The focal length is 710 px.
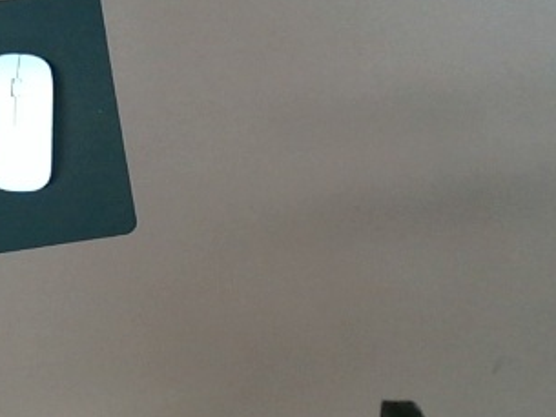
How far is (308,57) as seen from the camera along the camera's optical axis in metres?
0.590

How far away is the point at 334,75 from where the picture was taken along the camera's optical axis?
1.956 ft

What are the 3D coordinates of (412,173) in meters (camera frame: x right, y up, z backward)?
(0.116, 0.031, -0.624)

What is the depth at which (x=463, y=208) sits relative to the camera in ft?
2.091

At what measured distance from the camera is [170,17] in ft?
1.858

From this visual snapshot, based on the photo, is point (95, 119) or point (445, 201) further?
point (445, 201)

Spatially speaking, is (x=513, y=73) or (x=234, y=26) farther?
(x=513, y=73)

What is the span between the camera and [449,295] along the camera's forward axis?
2.143 ft

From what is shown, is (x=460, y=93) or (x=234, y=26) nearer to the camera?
(x=234, y=26)

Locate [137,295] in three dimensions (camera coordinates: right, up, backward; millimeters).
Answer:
(-123, -76, -613)

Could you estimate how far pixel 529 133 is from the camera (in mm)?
631

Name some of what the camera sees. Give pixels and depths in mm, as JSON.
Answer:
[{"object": "mouse", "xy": [19, 119], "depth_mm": 548}]

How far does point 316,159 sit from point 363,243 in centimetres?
8.6

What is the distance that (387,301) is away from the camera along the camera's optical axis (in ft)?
2.120

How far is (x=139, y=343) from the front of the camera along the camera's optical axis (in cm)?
62.3

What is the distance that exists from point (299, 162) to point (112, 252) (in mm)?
178

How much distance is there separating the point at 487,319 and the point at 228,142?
11.26 inches

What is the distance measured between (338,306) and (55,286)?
0.249 m
